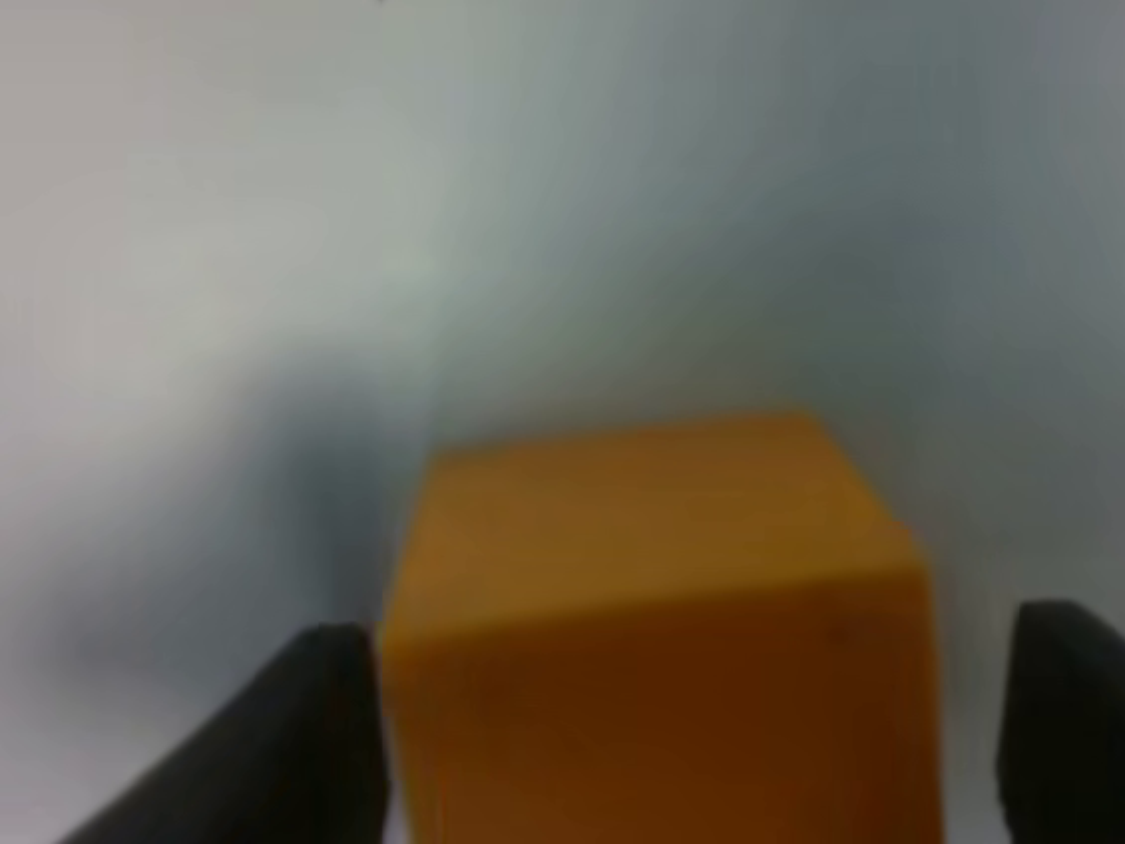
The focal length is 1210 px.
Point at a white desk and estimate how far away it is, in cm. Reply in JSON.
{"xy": [837, 170], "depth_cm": 12.5}
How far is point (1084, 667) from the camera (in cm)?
10.0
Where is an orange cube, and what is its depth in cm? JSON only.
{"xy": [658, 624], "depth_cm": 9.1}
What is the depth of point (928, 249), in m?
0.127
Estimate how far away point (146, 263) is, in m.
0.120
